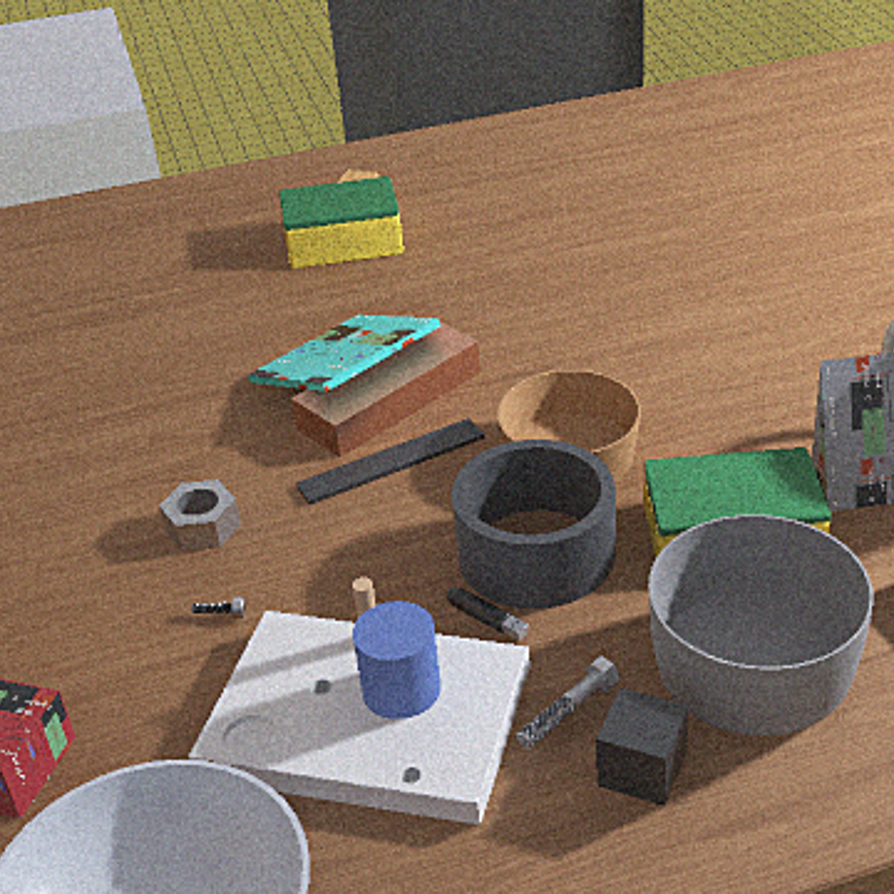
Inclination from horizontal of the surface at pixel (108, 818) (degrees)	54
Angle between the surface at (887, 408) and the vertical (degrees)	24
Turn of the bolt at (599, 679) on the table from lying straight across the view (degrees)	44
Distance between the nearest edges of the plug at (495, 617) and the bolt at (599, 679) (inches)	2
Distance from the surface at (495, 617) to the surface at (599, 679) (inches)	3
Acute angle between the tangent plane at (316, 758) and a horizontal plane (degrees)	0
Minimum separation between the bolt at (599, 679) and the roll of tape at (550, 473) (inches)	2
